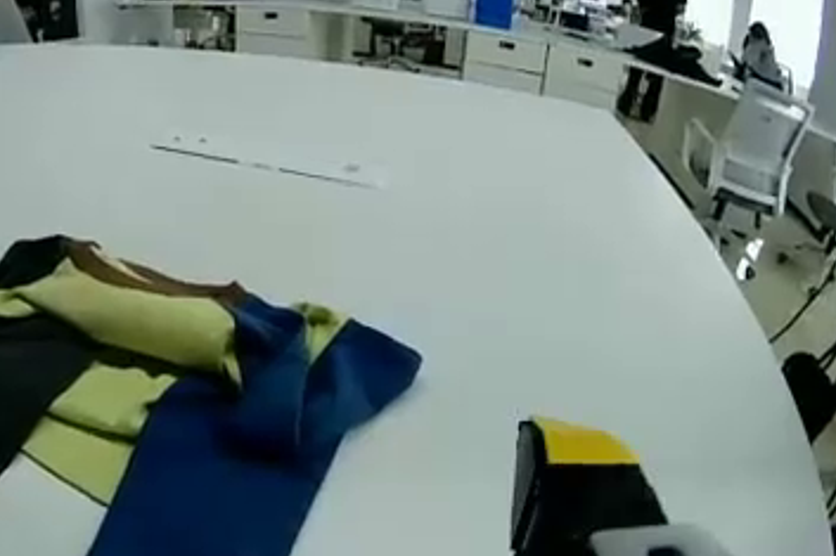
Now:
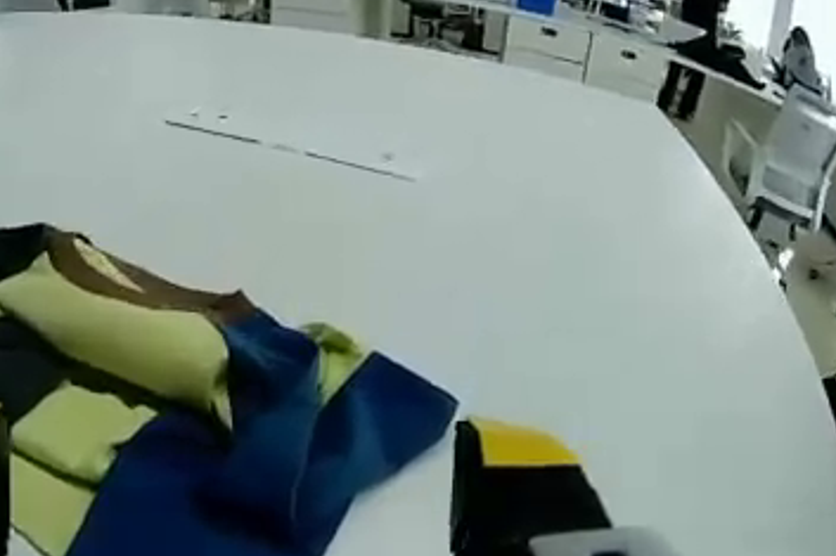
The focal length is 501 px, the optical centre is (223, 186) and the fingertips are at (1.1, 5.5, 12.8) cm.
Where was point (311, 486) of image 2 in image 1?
[309, 421]
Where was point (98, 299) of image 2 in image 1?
[122, 291]
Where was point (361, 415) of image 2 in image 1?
[343, 369]
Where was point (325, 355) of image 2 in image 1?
[310, 326]
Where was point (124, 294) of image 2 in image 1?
[143, 286]
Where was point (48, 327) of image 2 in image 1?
[79, 318]
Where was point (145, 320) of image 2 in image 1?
[164, 305]
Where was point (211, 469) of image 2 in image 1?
[227, 417]
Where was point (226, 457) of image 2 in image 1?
[237, 407]
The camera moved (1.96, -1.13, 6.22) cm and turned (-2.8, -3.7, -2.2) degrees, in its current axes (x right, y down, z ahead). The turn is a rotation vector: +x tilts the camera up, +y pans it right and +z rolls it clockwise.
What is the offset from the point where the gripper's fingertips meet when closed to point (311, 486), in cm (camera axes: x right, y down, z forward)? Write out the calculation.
Same point in image 1: (309, 421)
Lens distortion: too large to triangulate
Estimated depth ≈ 17.9 cm
Right of the camera ≈ 3.7 cm
Down from the camera ≈ 12.5 cm
Offset = (right, down, depth) − fingertips = (3.7, 12.5, 17.9) − (1.1, 5.5, 12.8) = (2.6, 7.0, 5.1) cm
Between the fingers? no
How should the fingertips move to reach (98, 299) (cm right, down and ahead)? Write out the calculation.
Same point in image 1: (122, 291)
Lens distortion: small
With the camera's turn undone = (122, 291) rotated by (2.8, 3.7, 2.2) degrees = (153, 261)
Disparity in x = 153 − 98 = 55 px
Pixels from centre = 153 − 223 = -70 px
Depth = (focal length × move right − pixels from centre × move ahead) ÷ disparity = (501 × 1.96 − (-70) × 6.22) ÷ 55 = (981.96 − (-435.4)) ÷ 55 = 1417.36 ÷ 55 = 25.8 cm
Right of the camera ≈ -6.7 cm
Down from the camera ≈ 6.0 cm
Offset = (right, down, depth) − fingertips = (-6.7, 6.0, 25.8) − (1.1, 5.5, 12.8) = (-7.8, 0.5, 13.0) cm
Between the fingers? no
